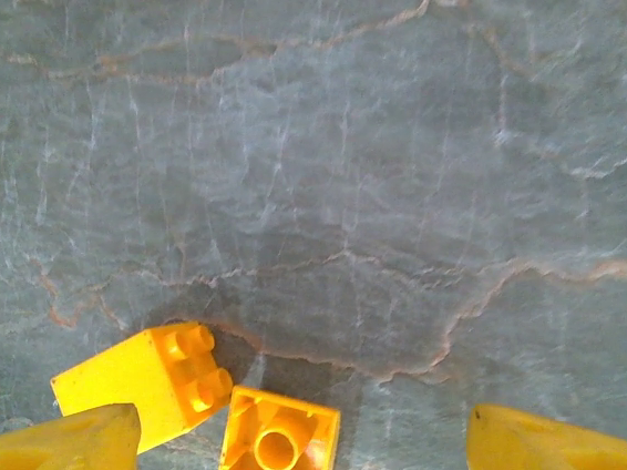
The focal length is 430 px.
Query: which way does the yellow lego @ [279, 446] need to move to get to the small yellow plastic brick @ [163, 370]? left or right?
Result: left
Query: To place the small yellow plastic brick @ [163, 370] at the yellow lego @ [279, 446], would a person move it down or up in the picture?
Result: down
